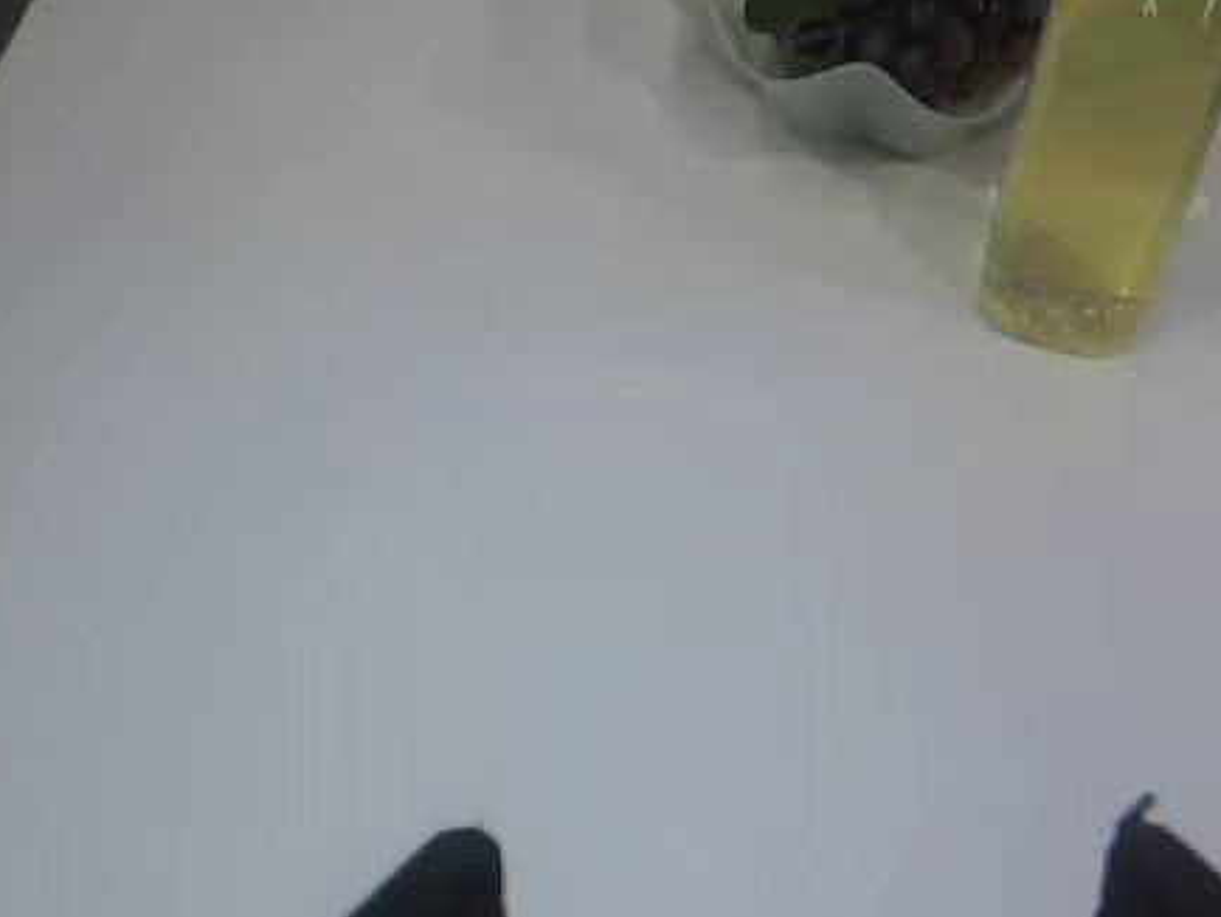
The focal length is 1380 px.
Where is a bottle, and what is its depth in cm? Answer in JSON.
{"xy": [1154, 18], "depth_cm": 39.3}
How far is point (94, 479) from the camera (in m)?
0.430
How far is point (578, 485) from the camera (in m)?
0.445
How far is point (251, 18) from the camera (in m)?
0.571
